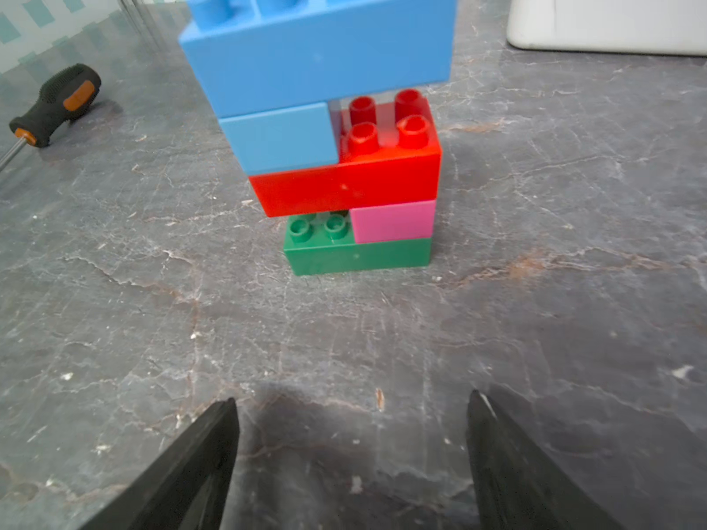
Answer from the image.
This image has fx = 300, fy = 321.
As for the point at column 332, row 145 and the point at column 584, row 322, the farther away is the point at column 584, row 322.
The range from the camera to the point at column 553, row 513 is 6.3 cm.
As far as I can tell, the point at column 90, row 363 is 13.1 cm from the camera.
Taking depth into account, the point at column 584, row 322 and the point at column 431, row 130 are 8.9 cm apart.
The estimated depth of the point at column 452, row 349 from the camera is 11.6 cm.
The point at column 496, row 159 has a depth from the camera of 17.0 cm.
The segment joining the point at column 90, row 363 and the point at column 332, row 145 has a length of 14.1 cm.
